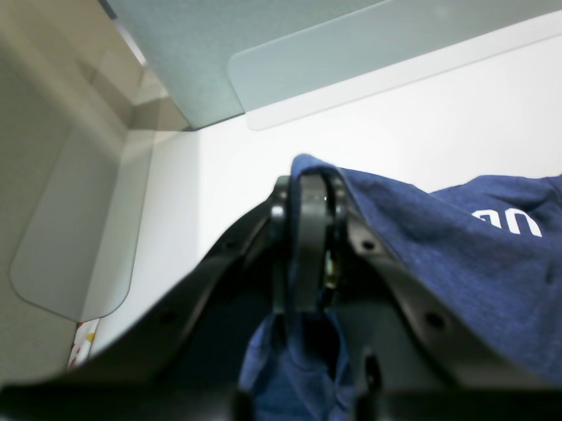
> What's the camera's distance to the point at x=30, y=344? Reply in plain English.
Seen from the camera, the point at x=30, y=344 lies at a depth of 35 cm.
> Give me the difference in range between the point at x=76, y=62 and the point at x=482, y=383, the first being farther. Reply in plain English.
Behind the point at x=482, y=383, at a greater camera distance, sits the point at x=76, y=62, by 47 cm.
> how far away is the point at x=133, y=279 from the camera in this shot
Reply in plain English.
In camera coordinates, the point at x=133, y=279 has a depth of 42 cm.
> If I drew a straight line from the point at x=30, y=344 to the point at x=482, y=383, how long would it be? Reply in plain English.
The point at x=482, y=383 lies at a distance from the point at x=30, y=344 of about 44 cm.
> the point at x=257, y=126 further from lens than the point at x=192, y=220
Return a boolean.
true
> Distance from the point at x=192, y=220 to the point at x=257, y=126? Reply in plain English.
The point at x=257, y=126 and the point at x=192, y=220 are 19 cm apart.
